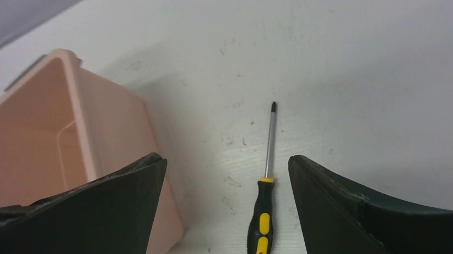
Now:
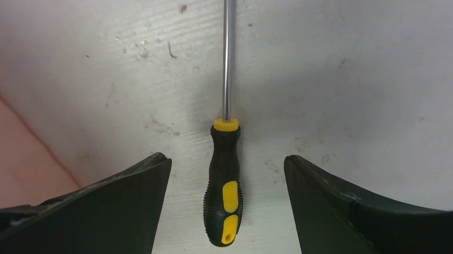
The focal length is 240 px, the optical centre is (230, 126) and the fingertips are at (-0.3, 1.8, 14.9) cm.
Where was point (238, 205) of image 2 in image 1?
[269, 231]
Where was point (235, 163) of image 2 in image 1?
[269, 203]
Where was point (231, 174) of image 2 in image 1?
[266, 208]
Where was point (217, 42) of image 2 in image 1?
[266, 138]
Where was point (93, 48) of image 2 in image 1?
[208, 138]
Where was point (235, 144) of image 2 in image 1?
[271, 192]
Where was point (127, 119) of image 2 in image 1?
[215, 175]
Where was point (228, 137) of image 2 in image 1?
[266, 185]
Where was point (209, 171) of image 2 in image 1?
[254, 209]
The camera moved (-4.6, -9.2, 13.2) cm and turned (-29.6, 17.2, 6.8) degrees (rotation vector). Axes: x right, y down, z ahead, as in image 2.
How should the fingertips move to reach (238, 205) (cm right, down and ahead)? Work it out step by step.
Same point in image 1: (269, 231)
Lens distortion: small
With the camera's turn undone = (269, 231) rotated by (29.6, -17.2, -6.8) degrees = (199, 99)
Parallax in y = 99 - 205 = -106 px
Pixels from centre = 99 - 126 = -27 px
Depth = (focal length × move down - pixels from centre × move ahead) / parallax = (240 × (-9.2) - (-27) × 13.2) / (-106) = (-2208 - (-356.4)) / (-106) = -1851.6 / (-106) = 17.5 cm
Right of the camera = (x - centre x) × depth / focal length = (238 - 230) × 17.5 / 240 = 0.6 cm
Down from the camera = (y - centre y) × depth / focal length = (205 - 126) × 17.5 / 240 = 5.8 cm
Offset = (right, down, depth) - fingertips = (0.6, 5.8, 17.5) - (-0.3, 1.8, 14.9) = (0.9, 4.0, 2.6) cm
Between the fingers? no
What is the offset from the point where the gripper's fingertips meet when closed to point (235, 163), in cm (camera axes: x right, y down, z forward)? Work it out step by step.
Same point in image 1: (269, 203)
Lens distortion: small
With the camera's turn undone = (269, 203) rotated by (29.6, -17.2, -6.8) degrees = (196, 74)
Parallax in y = 74 - 163 = -89 px
Pixels from centre = 74 - 126 = -52 px
Depth = (focal length × move down - pixels from centre × move ahead) / parallax = (240 × (-9.2) - (-52) × 13.2) / (-89) = (-2208 - (-686.4)) / (-89) = -1521.6 / (-89) = 17.1 cm
Right of the camera = (x - centre x) × depth / focal length = (235 - 230) × 17.1 / 240 = 0.4 cm
Down from the camera = (y - centre y) × depth / focal length = (163 - 126) × 17.1 / 240 = 2.6 cm
Offset = (right, down, depth) - fingertips = (0.4, 2.6, 17.1) - (-0.3, 1.8, 14.9) = (0.7, 0.8, 2.2) cm
Between the fingers? no
